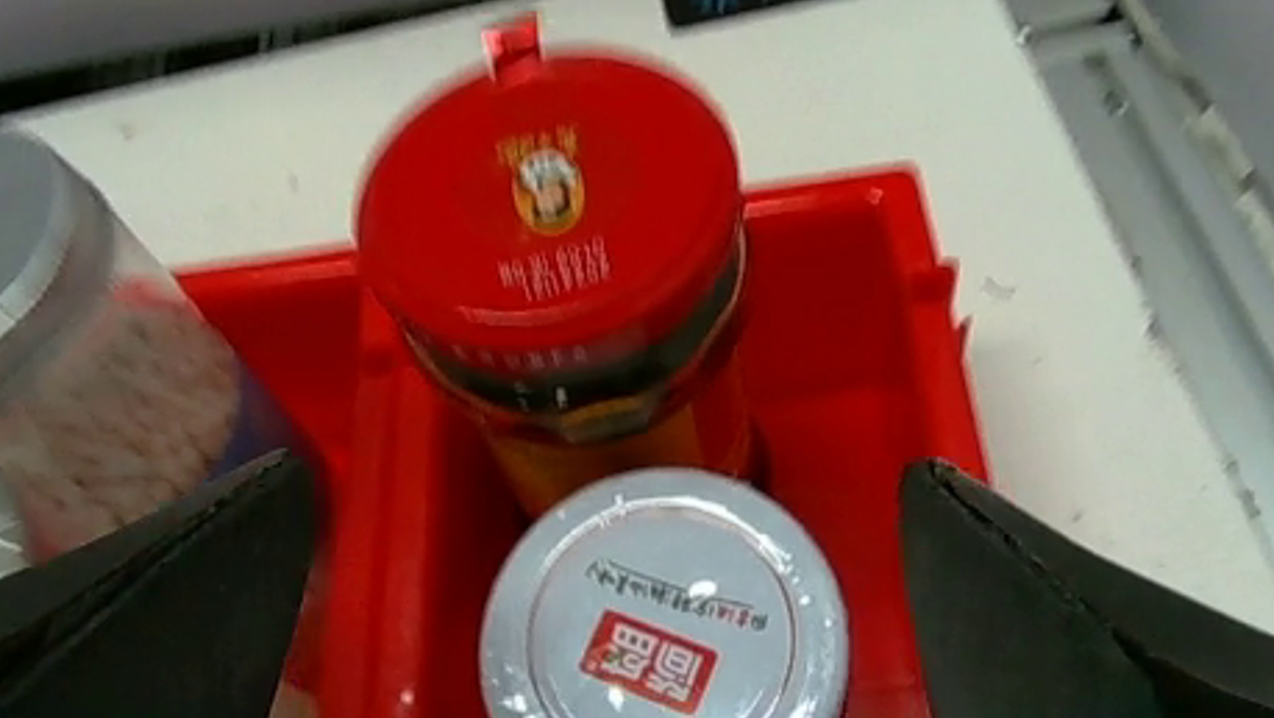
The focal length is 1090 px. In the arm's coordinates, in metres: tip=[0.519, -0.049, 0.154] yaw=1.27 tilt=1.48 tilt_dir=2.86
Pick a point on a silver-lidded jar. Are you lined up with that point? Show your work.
Silver-lidded jar: at (663, 630)
Spot straight below the gripper: (650, 588)
Error right in the image ≈ 0.002 m
Error up in the image ≈ -0.008 m
Image right, in the arm's axes = (cos(yaw), sin(yaw)) = (cos(1.27), sin(1.27)) = (0.296, 0.955)
Image up, in the arm's axes = (-sin(yaw), cos(yaw)) = (-0.955, 0.296)
Move = error right × image right + error up × image up = 0.002 × (0.296, 0.955) + (-0.008) × (-0.955, 0.296) = (0.008, 0.000) m
Goal = tip + move = (0.519, -0.049) + (0.008, 0.000) = (0.527, -0.049) m
Length of the move = √(0.008² + 0.000²) = 0.008 m
Lined up (within 0.02 m)? 0.008 < 0.02, so yes
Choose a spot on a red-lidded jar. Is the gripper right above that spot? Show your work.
Red-lidded jar: at (552, 246)
Spot straight below the gripper: (650, 588)
Error right in the image ≈ -0.009 m
Error up in the image ≈ 0.041 m
Image right, in the arm's axes = (cos(yaw), sin(yaw)) = (cos(1.27), sin(1.27)) = (0.296, 0.955)
Image up, in the arm's axes = (-sin(yaw), cos(yaw)) = (-0.955, 0.296)
Move = error right × image right + error up × image up = -0.009 × (0.296, 0.955) + 0.041 × (-0.955, 0.296) = (-0.042, 0.004) m
Goal = tip + move = (0.519, -0.049) + (-0.042, 0.004) = (0.477, -0.045) m
Length of the move = √((-0.042)² + 0.004²) = 0.042 m
Lined up (within 0.02 m)? 0.042 ≥ 0.02, so no
